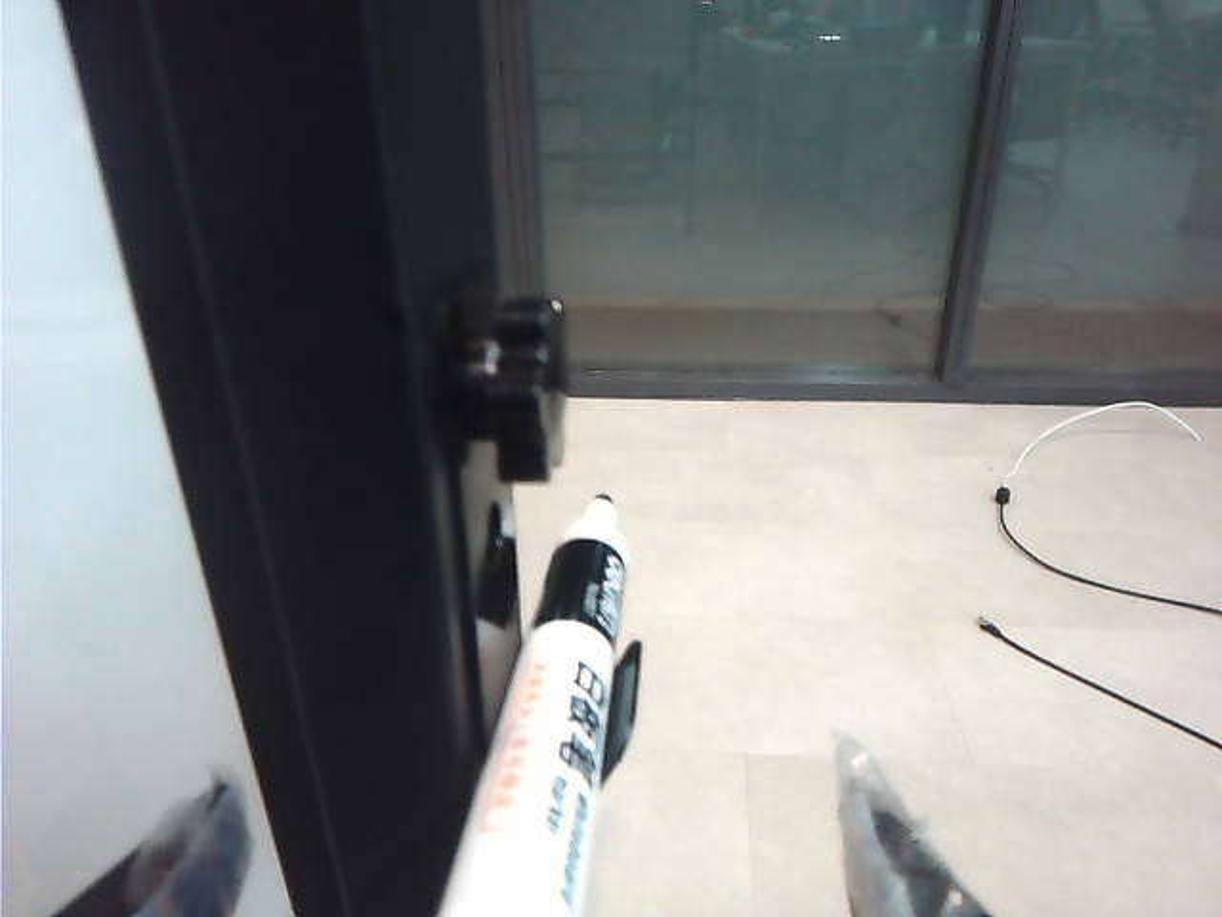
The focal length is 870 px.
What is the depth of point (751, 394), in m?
2.133
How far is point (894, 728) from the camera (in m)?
1.221
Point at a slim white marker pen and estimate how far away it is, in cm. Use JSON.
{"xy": [524, 849], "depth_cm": 9.7}
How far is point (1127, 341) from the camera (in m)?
2.046
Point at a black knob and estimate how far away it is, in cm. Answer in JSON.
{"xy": [520, 367], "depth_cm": 9.7}
